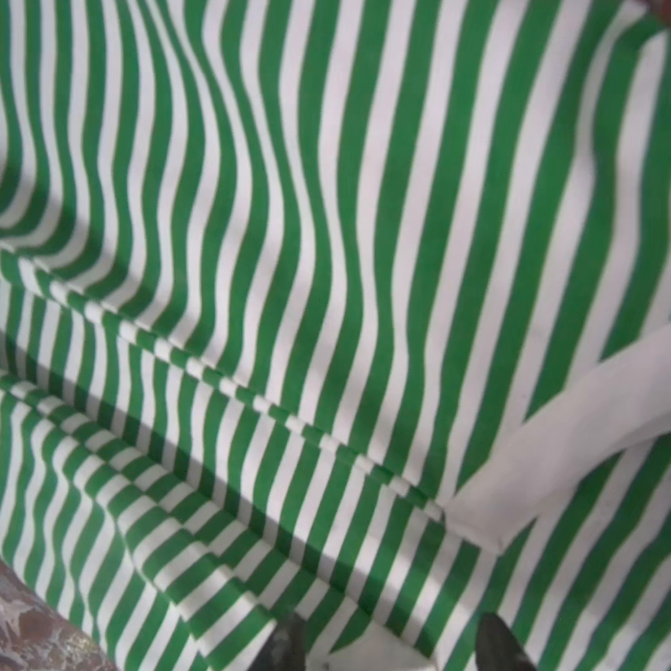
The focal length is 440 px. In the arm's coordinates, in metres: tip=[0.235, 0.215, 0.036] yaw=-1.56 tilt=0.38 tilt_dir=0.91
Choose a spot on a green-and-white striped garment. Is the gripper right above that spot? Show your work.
Green-and-white striped garment: at (203, 259)
Where the gripper would land: (407, 564)
Error right in the picture ≈ -0.052 m
Error up in the picture ≈ 0.074 m
Picture right, in the arm's axes = (cos(yaw), sin(yaw)) = (cos(-1.56), sin(-1.56)) = (0.011, -1.000)
Picture up, in the arm's axes = (-sin(yaw), cos(yaw)) = (1.000, 0.011)
Move = error right × picture right + error up × picture up = -0.052 × (0.011, -1.000) + 0.074 × (1.000, 0.011) = (0.073, 0.053) m
New position = tip + move = (0.235, 0.215) + (0.073, 0.053) = (0.308, 0.268) m
Length of the move = √(0.073² + 0.053²) = 0.090 m
Lined up (within 0.02 m)? 0.090 ≥ 0.02, so no
